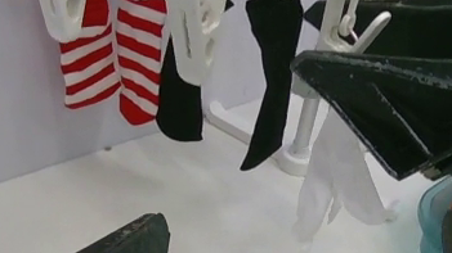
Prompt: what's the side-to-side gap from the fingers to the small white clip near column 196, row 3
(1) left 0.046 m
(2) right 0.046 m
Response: 1

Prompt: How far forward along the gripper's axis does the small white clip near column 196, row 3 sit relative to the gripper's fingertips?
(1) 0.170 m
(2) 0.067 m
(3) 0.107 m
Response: 3

